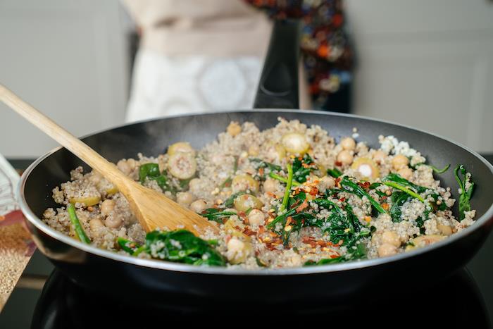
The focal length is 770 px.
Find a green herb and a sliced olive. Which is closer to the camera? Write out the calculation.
Green herb: pixel (182, 248), depth ≈ 40.1 cm
Sliced olive: pixel (85, 200), depth ≈ 48.3 cm
Comparison: 40.1 < 48.3
Closer to the camera: green herb
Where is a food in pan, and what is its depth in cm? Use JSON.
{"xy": [272, 199], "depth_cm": 50.5}
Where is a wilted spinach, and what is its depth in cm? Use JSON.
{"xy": [463, 190], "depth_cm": 47.7}
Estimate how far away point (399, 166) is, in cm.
52.6
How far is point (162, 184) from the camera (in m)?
0.53
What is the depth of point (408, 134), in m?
0.54
